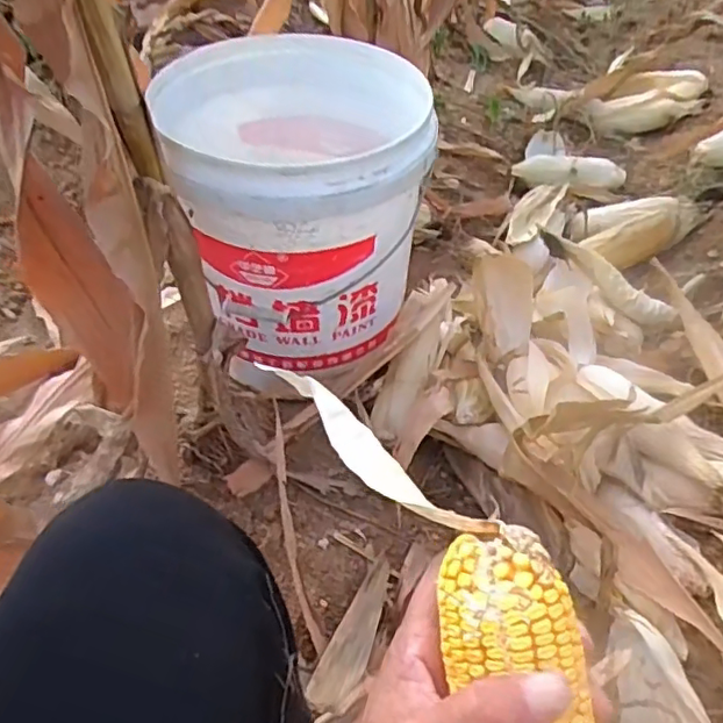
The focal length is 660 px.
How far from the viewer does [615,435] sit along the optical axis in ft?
2.418

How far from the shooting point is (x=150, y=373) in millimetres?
647

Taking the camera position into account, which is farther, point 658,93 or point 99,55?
point 658,93

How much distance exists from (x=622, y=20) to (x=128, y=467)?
5.957 feet

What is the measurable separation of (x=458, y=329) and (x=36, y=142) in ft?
1.765

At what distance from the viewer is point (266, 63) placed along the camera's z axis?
820 millimetres

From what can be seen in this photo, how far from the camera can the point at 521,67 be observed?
158.5 cm

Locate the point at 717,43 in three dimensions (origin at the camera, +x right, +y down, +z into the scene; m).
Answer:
(0.845, -0.754, 1.562)

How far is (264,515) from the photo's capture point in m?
0.739

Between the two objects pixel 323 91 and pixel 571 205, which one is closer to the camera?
pixel 323 91

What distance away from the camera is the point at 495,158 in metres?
1.283

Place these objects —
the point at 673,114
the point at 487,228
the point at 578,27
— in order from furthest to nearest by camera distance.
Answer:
the point at 578,27 → the point at 673,114 → the point at 487,228

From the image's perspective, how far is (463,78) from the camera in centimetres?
156.3

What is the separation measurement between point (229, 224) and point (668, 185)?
85.4 cm

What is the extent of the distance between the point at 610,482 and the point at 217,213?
1.688 ft

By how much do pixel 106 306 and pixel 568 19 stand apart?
173.0 cm

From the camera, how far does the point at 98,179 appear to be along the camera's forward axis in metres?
0.533

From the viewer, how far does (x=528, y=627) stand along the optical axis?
24.8 cm

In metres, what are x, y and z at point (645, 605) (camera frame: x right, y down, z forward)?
(0.286, 0.245, 0.662)

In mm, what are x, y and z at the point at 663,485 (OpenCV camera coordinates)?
(334, 137, 728)

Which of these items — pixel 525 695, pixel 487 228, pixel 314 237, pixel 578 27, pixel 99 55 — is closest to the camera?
pixel 525 695

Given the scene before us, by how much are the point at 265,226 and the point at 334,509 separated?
333 millimetres

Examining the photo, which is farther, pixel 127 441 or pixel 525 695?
pixel 127 441
